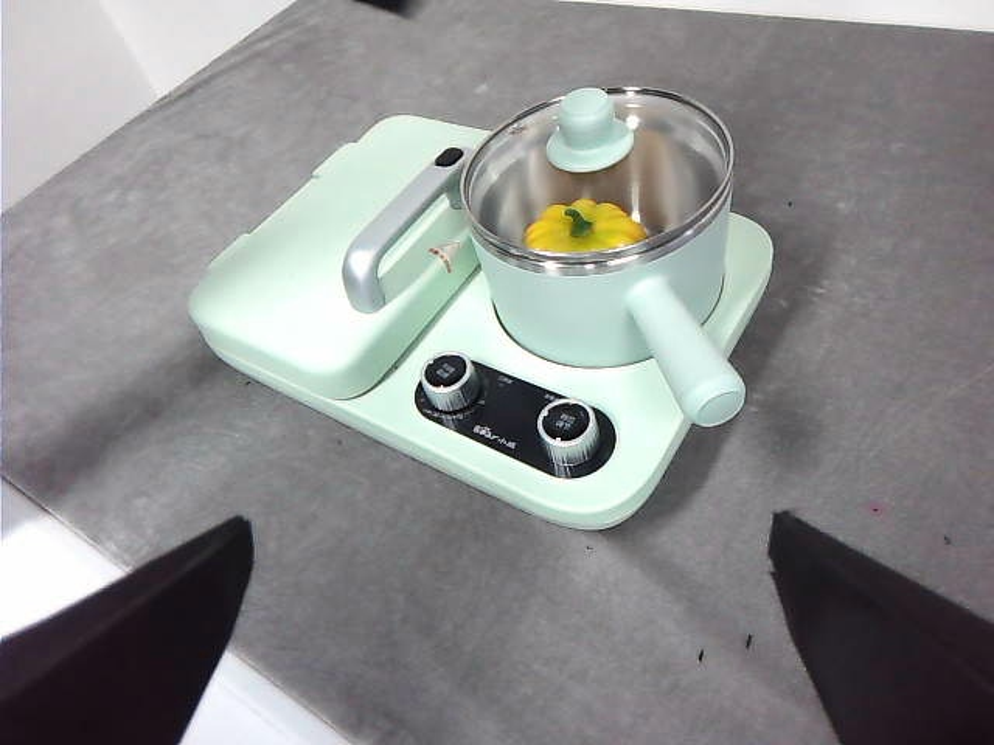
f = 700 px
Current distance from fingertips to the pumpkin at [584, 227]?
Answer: 30.3 cm
